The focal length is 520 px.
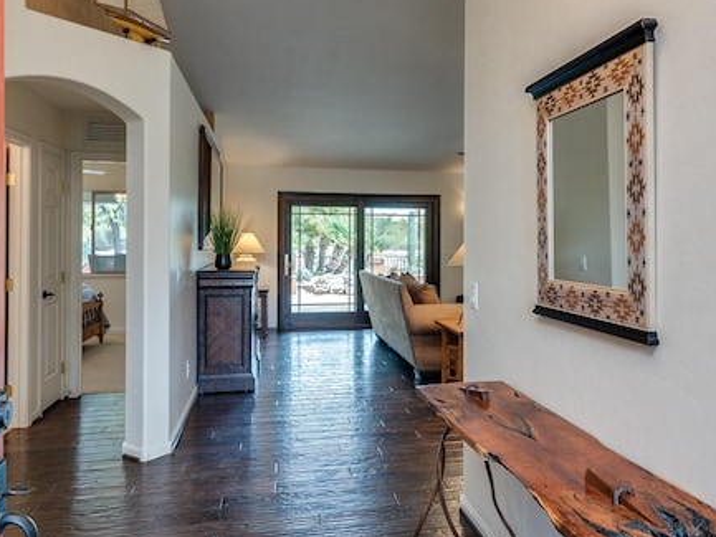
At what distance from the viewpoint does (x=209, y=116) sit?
240 inches

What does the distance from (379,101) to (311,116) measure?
0.90 m

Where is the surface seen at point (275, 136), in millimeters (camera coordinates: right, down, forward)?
(-1068, -1751, 6843)

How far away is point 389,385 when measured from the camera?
16.1 ft

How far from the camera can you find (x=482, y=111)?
2.32m

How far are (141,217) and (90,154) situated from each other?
171cm

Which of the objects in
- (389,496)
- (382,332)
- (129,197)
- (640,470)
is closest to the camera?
(640,470)

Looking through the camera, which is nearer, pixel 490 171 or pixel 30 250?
pixel 490 171

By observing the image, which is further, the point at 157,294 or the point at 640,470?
the point at 157,294

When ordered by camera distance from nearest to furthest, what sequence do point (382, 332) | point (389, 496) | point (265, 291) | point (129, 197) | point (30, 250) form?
point (389, 496) < point (129, 197) < point (30, 250) < point (382, 332) < point (265, 291)

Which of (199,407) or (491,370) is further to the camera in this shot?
(199,407)

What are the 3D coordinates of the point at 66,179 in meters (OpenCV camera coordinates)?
(-2.43, -0.76, 4.55)

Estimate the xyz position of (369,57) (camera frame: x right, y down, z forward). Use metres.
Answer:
(0.12, -2.09, 4.99)

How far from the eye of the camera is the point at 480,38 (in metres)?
2.32

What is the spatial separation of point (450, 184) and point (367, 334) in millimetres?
2896

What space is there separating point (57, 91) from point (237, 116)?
2.51m

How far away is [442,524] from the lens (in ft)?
8.44

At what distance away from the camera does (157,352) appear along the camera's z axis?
3388 mm

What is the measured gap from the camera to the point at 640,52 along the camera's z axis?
1.22 metres

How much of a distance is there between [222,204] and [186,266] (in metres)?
3.28

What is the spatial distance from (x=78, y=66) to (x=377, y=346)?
15.5 ft

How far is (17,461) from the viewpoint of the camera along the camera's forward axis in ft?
11.0

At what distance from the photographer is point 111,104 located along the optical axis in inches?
125
